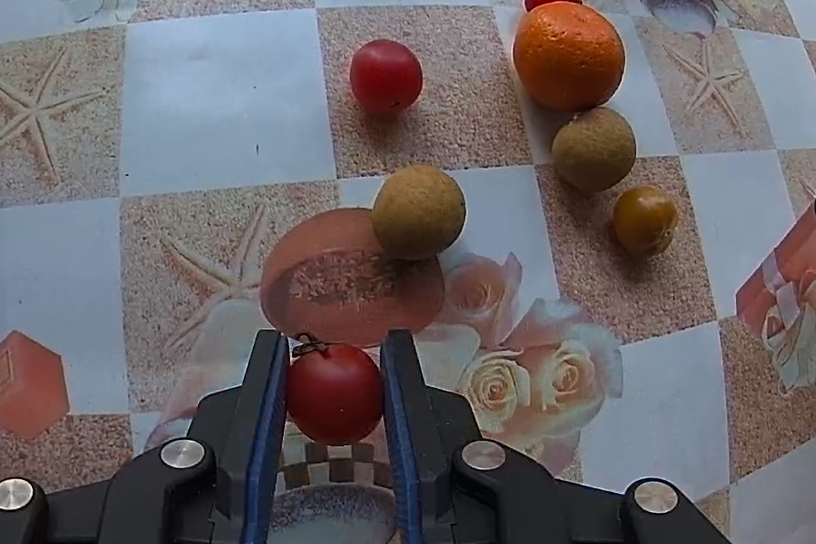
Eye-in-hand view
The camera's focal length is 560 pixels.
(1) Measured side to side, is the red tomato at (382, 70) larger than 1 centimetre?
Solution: yes
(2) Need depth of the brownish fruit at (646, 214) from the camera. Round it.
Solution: ~16 centimetres
